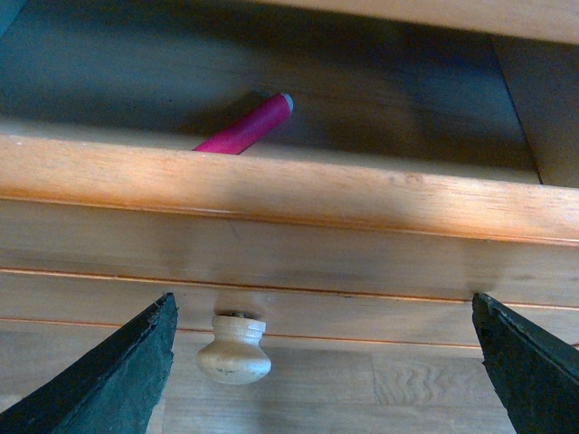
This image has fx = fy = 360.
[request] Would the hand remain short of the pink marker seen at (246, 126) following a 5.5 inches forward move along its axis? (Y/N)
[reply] N.
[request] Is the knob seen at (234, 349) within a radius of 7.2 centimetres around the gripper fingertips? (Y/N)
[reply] Y.
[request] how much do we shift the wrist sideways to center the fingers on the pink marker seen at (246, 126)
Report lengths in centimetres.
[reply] Left: 3.1 centimetres.
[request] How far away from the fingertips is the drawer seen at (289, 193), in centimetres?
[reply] 4.5 centimetres.
